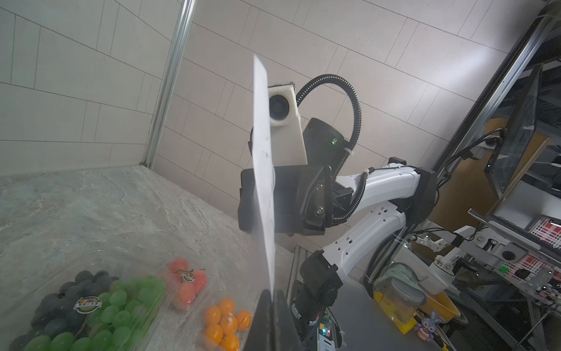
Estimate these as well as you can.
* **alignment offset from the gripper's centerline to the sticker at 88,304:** Left by 0.219 meters, down by 0.135 meters.
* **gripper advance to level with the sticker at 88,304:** 0.085 meters.
